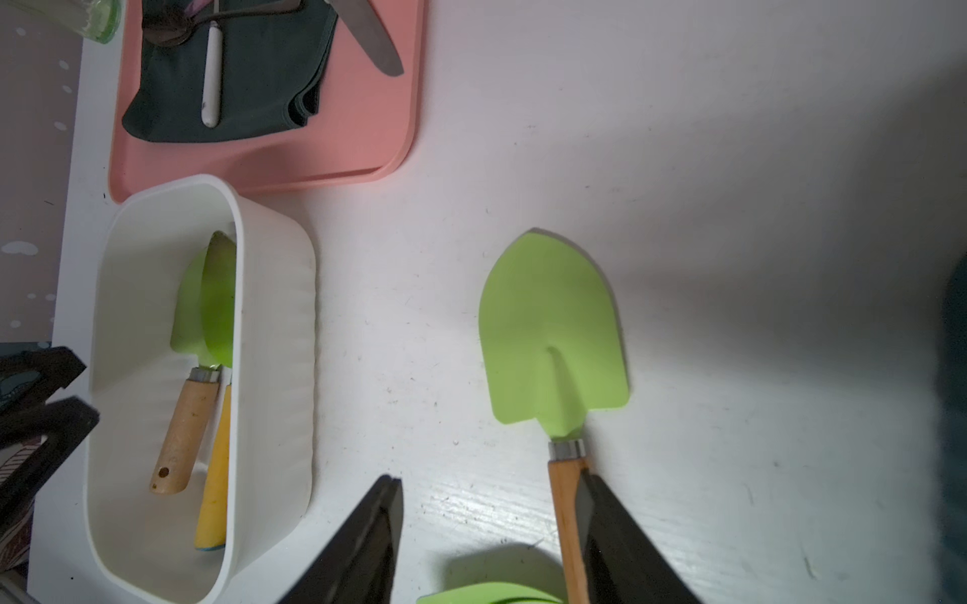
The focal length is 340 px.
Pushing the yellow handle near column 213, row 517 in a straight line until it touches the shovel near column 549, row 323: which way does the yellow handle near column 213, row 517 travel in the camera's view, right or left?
Right.
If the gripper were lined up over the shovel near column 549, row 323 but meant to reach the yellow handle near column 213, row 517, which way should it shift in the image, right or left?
Left.
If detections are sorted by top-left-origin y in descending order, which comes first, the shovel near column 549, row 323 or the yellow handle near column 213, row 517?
The yellow handle.
